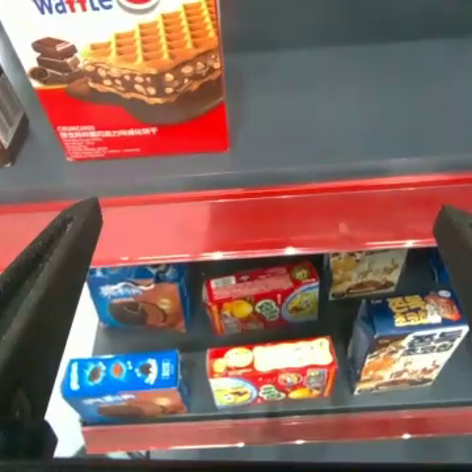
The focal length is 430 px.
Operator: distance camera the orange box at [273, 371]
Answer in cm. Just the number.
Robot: 48.2
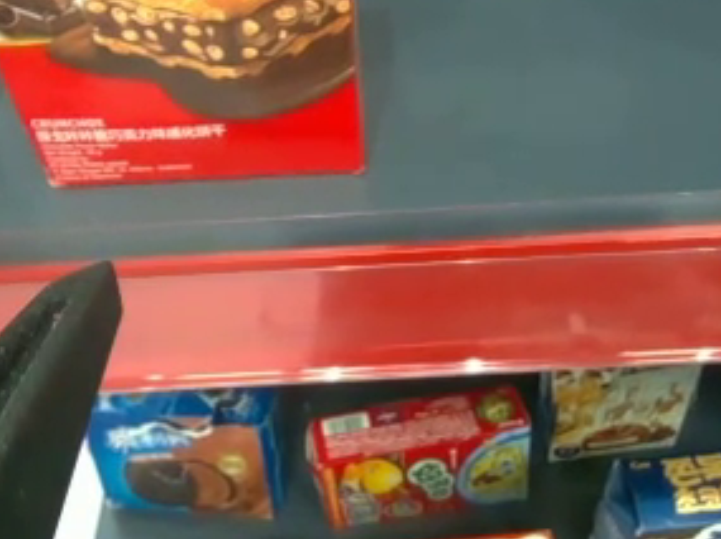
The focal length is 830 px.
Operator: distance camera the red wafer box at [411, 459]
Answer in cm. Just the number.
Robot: 54.6
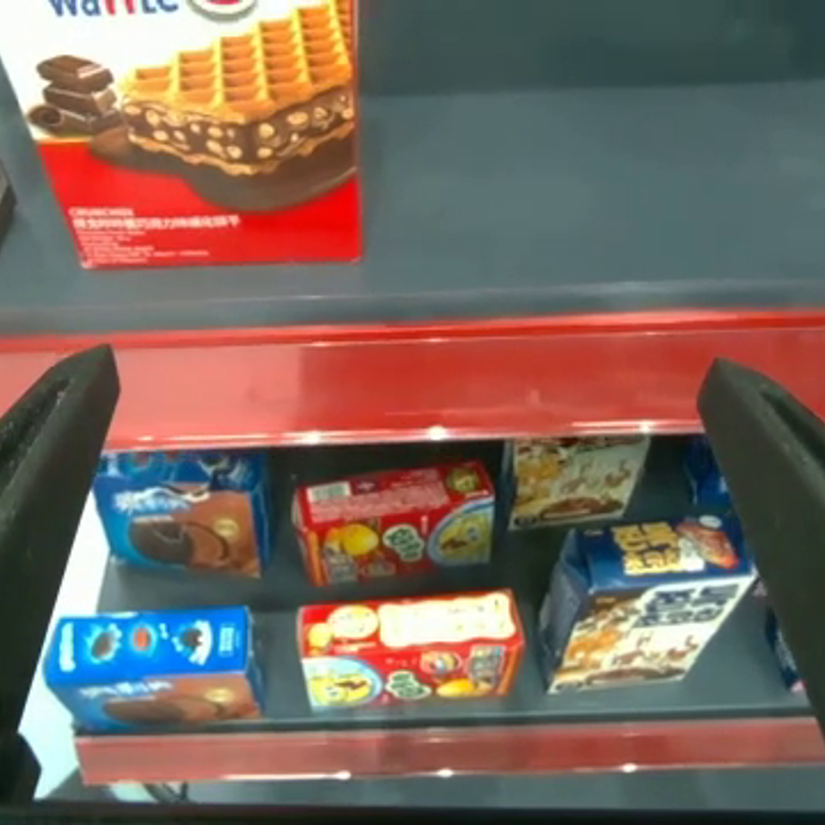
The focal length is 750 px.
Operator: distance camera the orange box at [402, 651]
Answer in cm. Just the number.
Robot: 48.9
